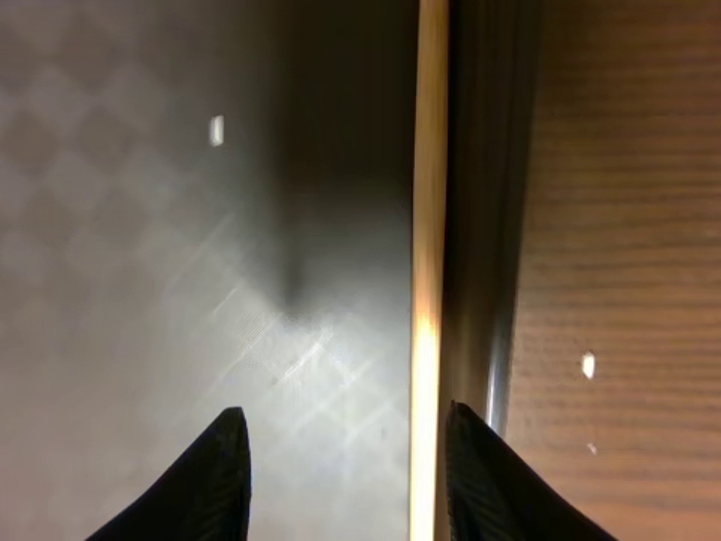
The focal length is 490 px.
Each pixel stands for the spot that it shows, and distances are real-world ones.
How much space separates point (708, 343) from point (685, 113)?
0.058 metres

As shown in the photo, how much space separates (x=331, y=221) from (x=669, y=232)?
0.260 feet

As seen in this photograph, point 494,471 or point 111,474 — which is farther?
point 111,474

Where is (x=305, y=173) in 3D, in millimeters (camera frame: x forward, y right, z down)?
(110, -12, -22)

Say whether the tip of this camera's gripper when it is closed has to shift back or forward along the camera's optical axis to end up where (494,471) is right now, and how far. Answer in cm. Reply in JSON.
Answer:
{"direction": "back", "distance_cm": 2.2}

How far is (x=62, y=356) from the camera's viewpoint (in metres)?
0.129

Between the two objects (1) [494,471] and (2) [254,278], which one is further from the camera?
(2) [254,278]

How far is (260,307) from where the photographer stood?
0.122 metres

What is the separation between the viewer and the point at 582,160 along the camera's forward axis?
109 mm

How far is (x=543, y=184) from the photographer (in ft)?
0.365

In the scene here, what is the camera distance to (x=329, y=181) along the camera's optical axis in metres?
0.111

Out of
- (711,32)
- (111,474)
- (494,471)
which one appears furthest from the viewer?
(111,474)

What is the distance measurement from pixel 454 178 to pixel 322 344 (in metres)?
0.053

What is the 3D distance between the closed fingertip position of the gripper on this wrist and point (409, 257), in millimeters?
45

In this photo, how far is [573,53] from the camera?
10.2cm

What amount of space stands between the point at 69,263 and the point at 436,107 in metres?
0.096

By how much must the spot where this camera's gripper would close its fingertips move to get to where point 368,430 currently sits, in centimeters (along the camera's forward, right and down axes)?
(3.8, 0.4, 0.9)

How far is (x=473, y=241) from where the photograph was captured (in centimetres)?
11.6

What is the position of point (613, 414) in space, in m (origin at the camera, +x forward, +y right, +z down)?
(0.132, 0.068, 0.039)

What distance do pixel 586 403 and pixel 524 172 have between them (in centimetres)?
6.6

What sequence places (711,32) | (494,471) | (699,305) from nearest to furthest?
1. (494,471)
2. (711,32)
3. (699,305)

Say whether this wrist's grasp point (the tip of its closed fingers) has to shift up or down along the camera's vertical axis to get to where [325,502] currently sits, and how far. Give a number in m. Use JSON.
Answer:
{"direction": "down", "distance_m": 0.034}

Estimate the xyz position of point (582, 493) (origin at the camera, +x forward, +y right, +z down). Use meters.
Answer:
(0.142, 0.064, 0.065)

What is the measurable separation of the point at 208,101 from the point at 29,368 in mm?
89

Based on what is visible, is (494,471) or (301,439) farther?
(301,439)

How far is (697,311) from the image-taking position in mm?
121

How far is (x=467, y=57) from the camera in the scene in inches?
4.04
